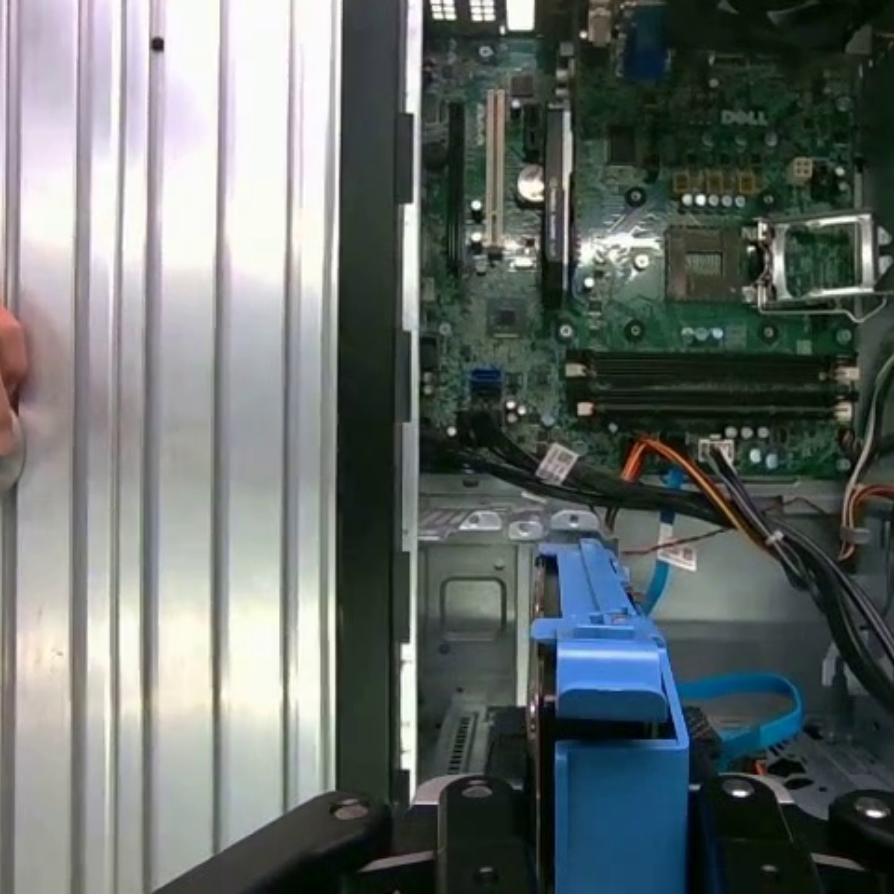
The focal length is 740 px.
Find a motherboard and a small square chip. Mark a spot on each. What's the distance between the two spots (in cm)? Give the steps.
Motherboard: pixel (602, 181), depth ≈ 41.0 cm
Small square chip: pixel (706, 270), depth ≈ 41.1 cm
Gap in the image plane ≈ 7.7 cm
Depth gap = 41.1 - 41.0 = 0.1 cm
Straight-line distance = sqrt(gap in the image plane^2 + depth gap^2) = sqrt(7.7^2 + 0.1^2) = 7.7 cm
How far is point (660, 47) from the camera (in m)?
0.391
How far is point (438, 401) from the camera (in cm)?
40.3
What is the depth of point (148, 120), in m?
0.419
